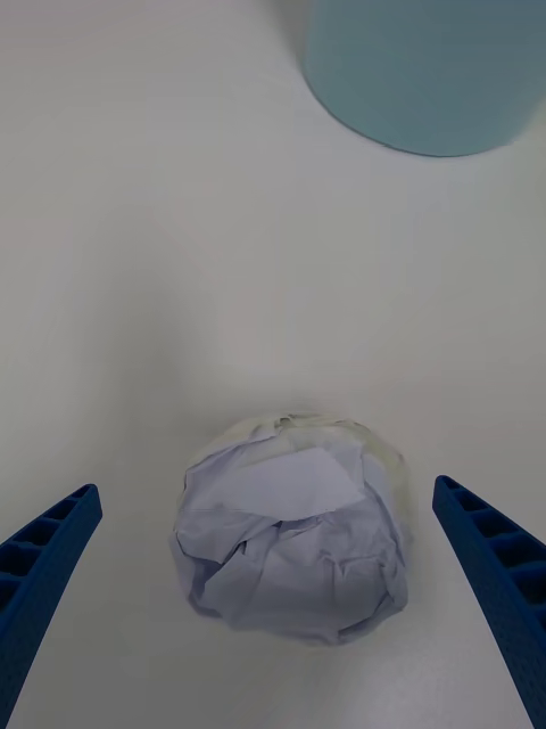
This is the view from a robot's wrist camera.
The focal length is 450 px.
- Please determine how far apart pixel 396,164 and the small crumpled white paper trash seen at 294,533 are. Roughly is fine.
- 22 cm.
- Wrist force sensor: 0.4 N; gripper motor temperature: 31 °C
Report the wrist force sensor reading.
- 0.4 N
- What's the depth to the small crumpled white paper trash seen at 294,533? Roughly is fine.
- 11 cm.
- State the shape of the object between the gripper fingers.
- It is roughly round, like an uneven ball.
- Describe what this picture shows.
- A crumpled ball of white paper sits on a pale surface between two dark blue gripper fingers, with part of a light blue-green object at the top right.
